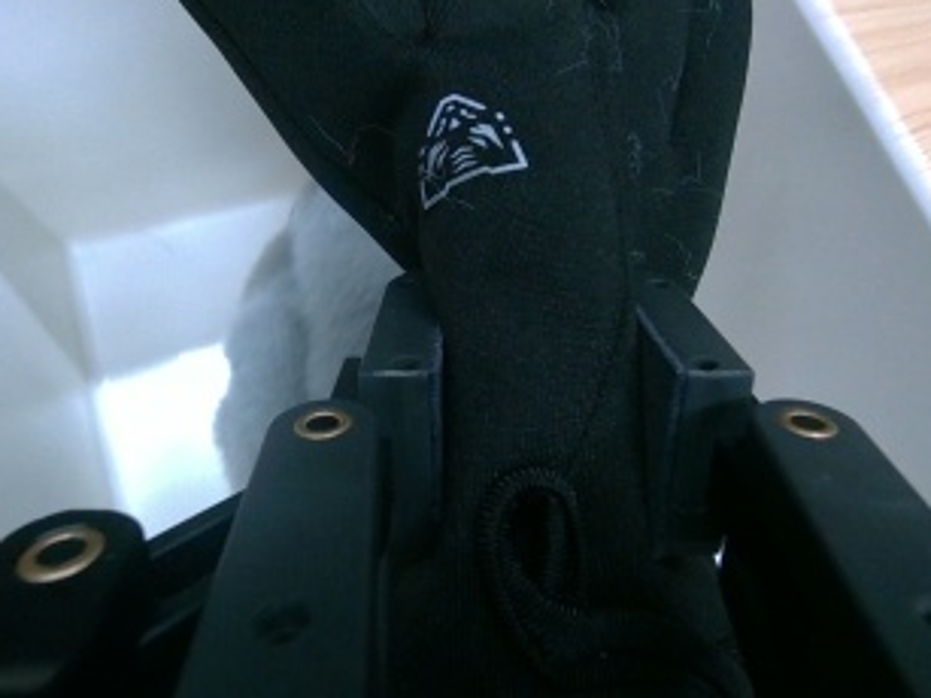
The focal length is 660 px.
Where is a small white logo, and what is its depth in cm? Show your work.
Location: (471, 147)
Endpoints: (419, 160), (512, 121)
Span in the image = √((512 − 419)² + (160 − 121)²) = 101 px
Actual span ≈ 1.5 cm
Distance = focal length × actual span / span in the image = 660 × 1.5 / 101 = 9.8 cm
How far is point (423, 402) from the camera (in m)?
0.082
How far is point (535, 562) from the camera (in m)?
0.086
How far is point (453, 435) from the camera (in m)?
0.088
